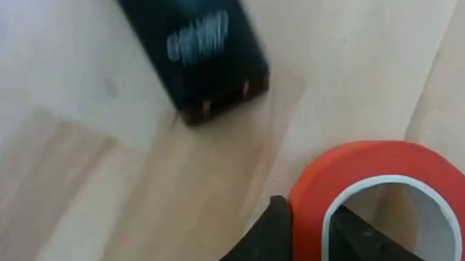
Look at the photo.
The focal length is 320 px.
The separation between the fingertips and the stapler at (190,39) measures 0.067m.
